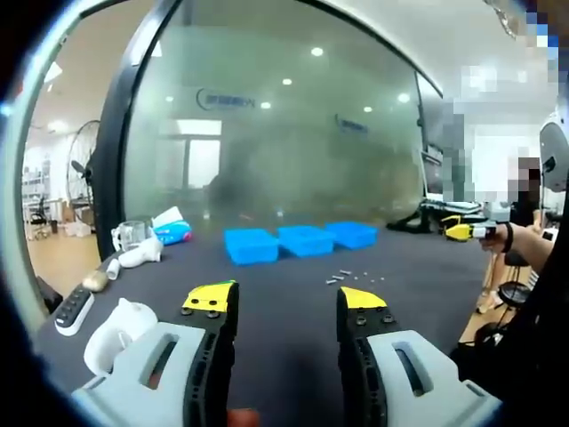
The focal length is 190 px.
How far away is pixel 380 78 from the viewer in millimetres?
961

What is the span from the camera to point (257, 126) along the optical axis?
2.310ft

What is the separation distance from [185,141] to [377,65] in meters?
1.331

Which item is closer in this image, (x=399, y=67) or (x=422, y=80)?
(x=422, y=80)

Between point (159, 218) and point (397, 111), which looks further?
point (397, 111)

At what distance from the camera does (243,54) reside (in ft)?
2.105

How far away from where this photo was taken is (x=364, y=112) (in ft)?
3.018

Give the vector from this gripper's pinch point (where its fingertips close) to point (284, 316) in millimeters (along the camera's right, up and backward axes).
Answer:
(-6, -109, -127)

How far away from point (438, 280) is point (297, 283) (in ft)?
1.029

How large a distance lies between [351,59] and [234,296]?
1336 millimetres

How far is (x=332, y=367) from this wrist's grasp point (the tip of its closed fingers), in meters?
0.127

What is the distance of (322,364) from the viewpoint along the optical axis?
0.151m

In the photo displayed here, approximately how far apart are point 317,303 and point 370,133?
974 millimetres

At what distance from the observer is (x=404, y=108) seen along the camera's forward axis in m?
1.078

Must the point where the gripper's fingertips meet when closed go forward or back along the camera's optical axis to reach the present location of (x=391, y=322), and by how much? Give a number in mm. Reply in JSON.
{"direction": "back", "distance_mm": 59}

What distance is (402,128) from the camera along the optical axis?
3.505 feet

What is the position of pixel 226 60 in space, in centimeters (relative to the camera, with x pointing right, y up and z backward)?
(-28.8, 66.9, -61.7)

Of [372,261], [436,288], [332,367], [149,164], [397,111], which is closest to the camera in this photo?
[332,367]

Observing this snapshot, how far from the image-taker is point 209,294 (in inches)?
3.39

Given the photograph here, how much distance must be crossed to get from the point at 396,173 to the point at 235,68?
1.080m

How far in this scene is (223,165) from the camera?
66.6 centimetres

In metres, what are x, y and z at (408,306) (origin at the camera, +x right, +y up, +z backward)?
(0.194, -0.159, -0.234)

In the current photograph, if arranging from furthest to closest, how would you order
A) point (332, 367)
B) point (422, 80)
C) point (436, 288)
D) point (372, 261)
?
point (422, 80), point (372, 261), point (436, 288), point (332, 367)

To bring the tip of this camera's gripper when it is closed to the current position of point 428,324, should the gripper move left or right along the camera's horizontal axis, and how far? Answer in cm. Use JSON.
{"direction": "right", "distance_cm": 19.9}

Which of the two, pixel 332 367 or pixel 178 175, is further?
pixel 178 175

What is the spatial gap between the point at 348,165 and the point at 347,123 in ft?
0.745

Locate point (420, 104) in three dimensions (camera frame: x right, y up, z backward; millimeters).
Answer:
(582, 471, -599)
